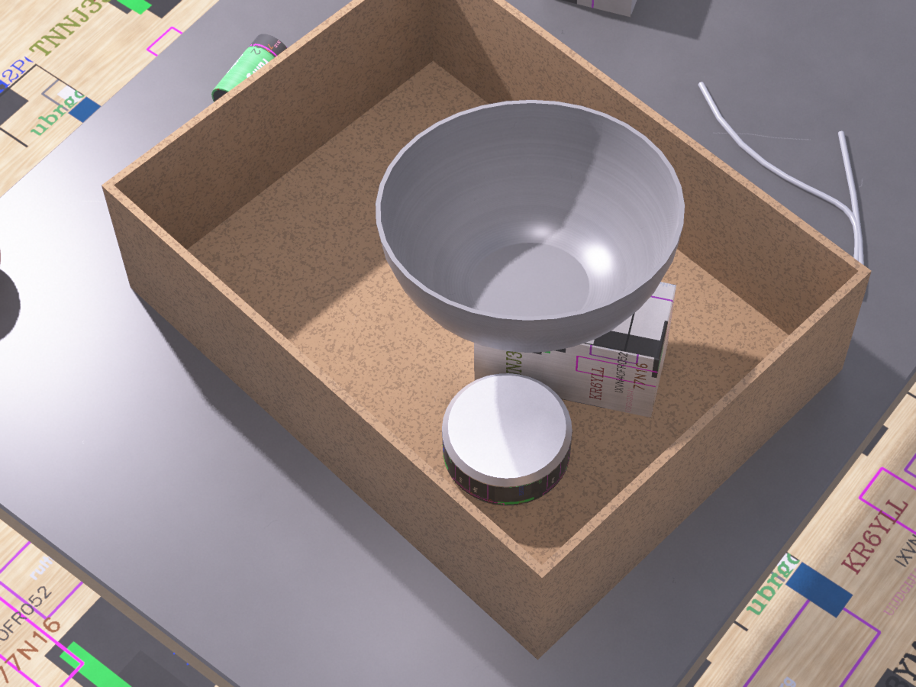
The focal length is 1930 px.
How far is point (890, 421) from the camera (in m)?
2.305
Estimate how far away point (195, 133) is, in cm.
129.3
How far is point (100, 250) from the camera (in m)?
1.380
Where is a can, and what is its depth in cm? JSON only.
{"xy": [506, 439], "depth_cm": 124.9}
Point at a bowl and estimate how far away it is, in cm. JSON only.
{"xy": [530, 223], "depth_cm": 128.5}
